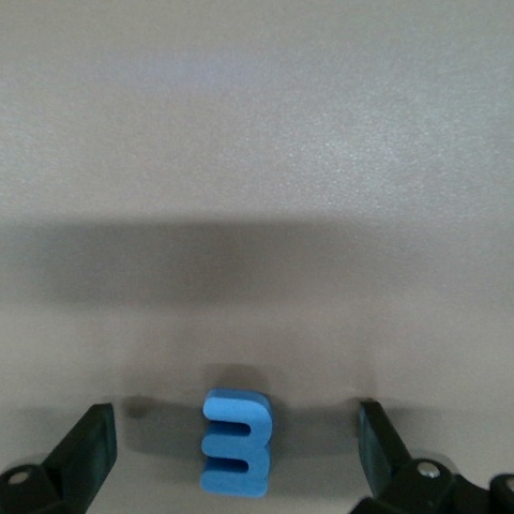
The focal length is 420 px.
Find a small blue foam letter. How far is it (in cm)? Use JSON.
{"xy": [235, 444], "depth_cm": 14.1}
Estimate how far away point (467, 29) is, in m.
0.125
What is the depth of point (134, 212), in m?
0.138
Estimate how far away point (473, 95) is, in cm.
12.7
